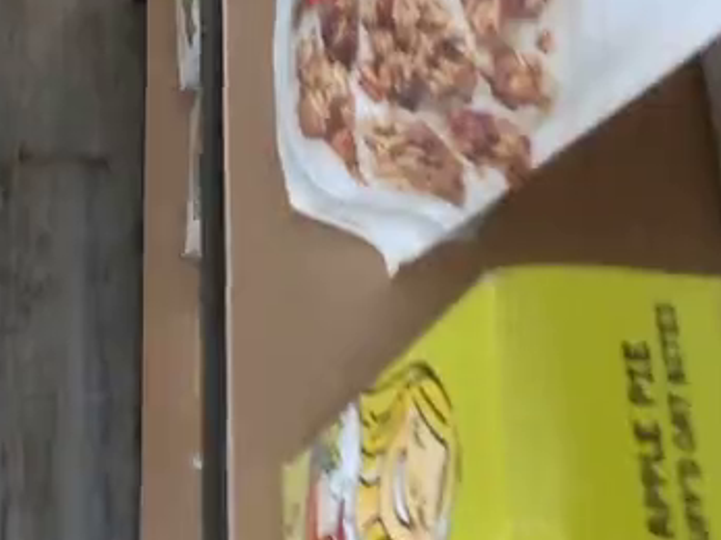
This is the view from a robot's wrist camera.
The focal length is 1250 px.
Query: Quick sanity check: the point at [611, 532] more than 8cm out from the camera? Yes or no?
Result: yes
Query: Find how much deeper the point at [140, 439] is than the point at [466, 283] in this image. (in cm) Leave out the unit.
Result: 62.5
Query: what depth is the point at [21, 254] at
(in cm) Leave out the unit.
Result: 108.6
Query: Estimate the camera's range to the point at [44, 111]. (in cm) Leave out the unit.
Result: 114.1
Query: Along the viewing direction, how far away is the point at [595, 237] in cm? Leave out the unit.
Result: 36.9
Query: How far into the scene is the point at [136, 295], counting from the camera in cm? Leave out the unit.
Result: 109.4
